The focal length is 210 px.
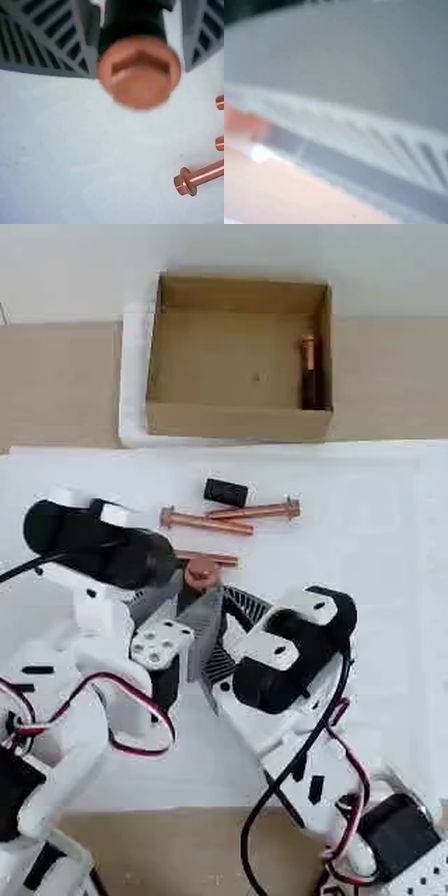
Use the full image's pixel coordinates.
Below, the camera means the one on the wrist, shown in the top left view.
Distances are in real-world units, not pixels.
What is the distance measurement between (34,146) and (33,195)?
60 mm

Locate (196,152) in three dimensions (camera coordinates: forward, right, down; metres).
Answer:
(0.275, 0.110, 0.052)

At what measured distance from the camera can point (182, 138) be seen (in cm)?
28.2

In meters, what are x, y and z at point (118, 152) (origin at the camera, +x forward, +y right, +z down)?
(0.281, 0.008, 0.055)

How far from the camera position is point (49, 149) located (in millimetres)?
269

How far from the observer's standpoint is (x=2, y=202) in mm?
229

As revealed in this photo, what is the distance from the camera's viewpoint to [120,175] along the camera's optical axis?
0.264 metres

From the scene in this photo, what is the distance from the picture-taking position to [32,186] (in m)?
0.242

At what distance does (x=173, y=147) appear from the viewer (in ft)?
0.928

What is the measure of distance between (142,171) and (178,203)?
0.056 meters

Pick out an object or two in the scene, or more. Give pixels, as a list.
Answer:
- black sleeve [133,19]

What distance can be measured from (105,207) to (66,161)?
72 mm

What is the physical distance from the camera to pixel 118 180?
0.260 m

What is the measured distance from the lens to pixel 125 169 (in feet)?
0.885
